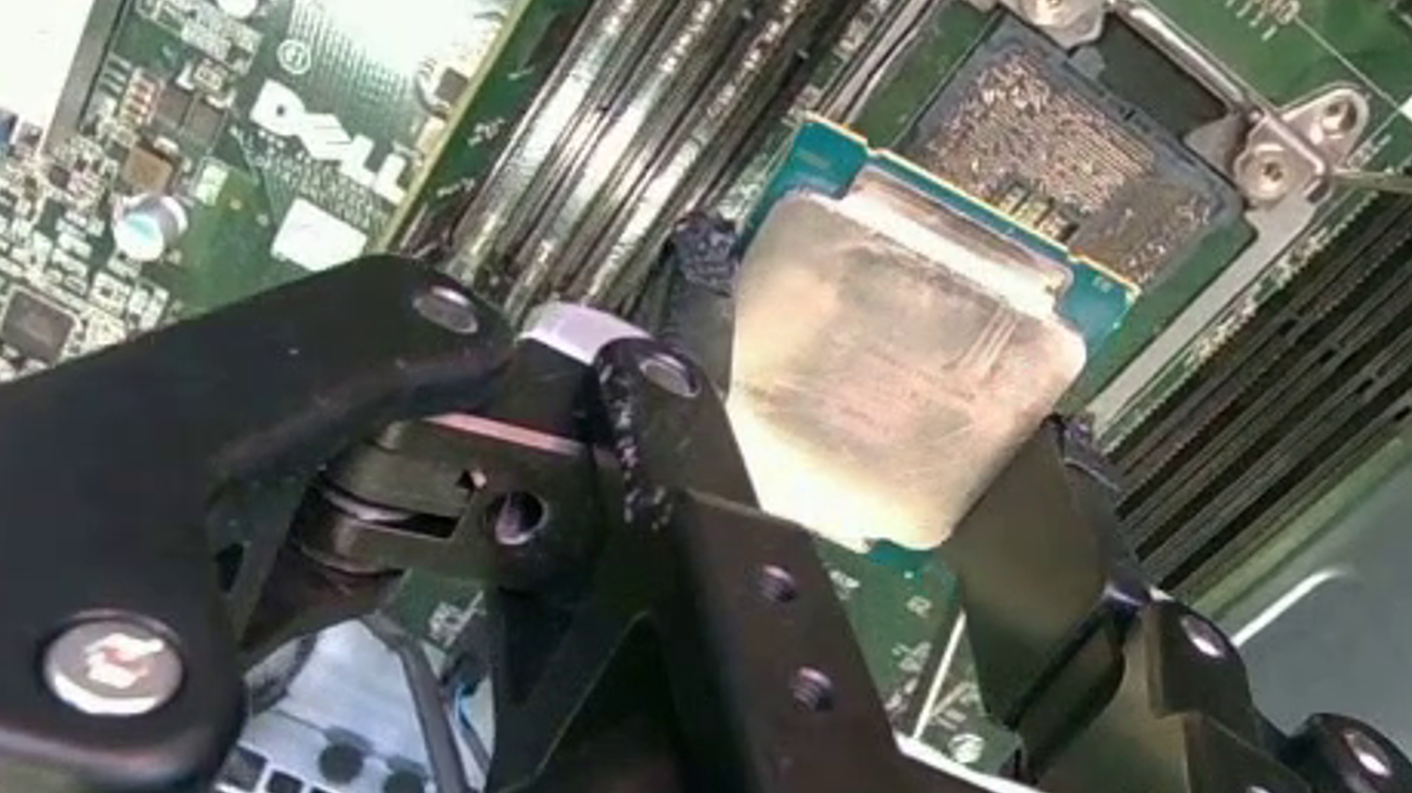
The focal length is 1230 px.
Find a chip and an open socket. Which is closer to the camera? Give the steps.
Chip: pixel (902, 330), depth ≈ 14.2 cm
Open socket: pixel (1087, 145), depth ≈ 19.2 cm
Compare the depths: 14.2 < 19.2
Closer to the camera: chip
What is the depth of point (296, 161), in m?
0.20
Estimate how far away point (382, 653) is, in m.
0.28
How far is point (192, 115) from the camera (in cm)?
19.4
